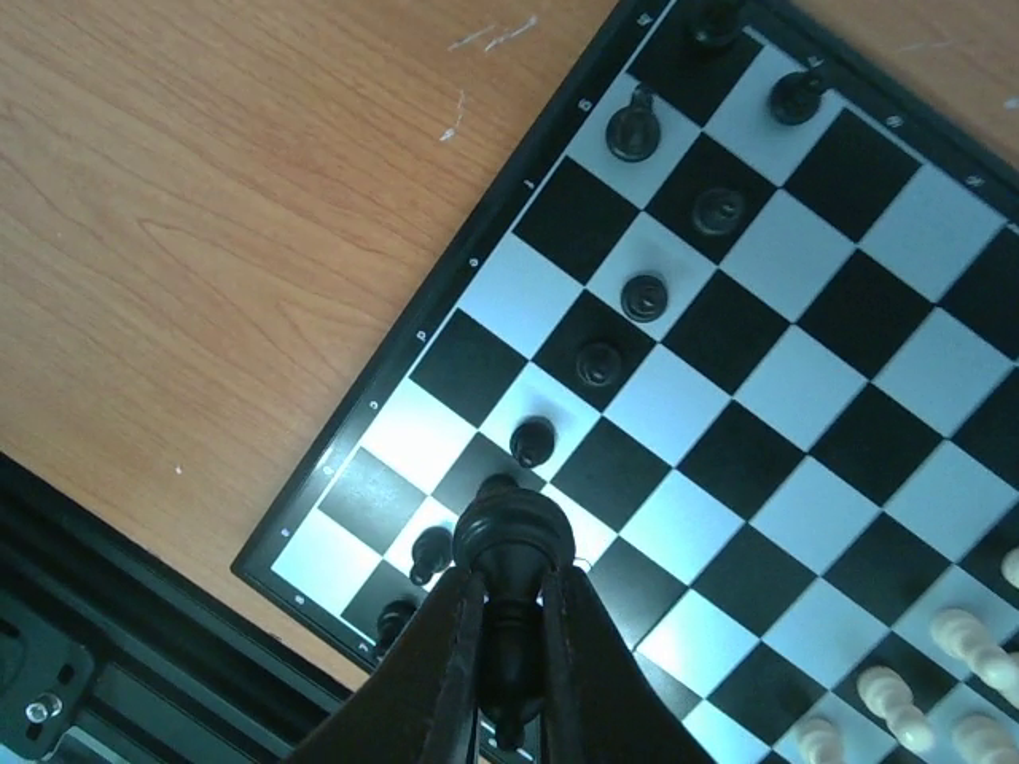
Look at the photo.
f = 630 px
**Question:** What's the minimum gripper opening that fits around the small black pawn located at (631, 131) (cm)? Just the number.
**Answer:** 1.6

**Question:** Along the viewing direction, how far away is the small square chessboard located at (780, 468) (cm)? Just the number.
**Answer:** 21.4

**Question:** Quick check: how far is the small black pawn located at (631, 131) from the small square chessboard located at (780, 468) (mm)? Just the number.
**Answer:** 124

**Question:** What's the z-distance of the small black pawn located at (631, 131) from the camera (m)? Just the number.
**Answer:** 0.200

